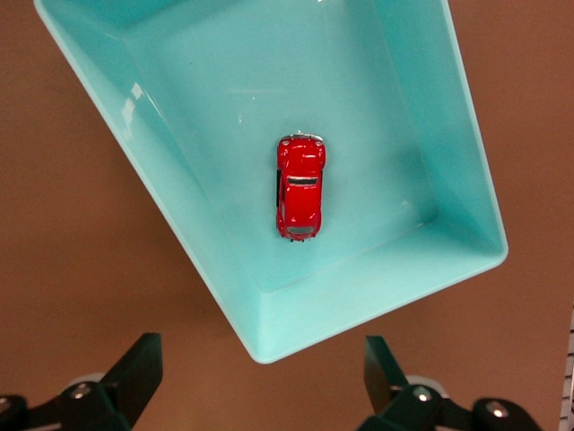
* **in-plane offset from the gripper axis to the toy seen at column 301, row 156:** Right 2.4 centimeters, up 9.6 centimeters
* **the toy seen at column 301, row 156 along-axis offset from fingertips:** 16.5 centimeters
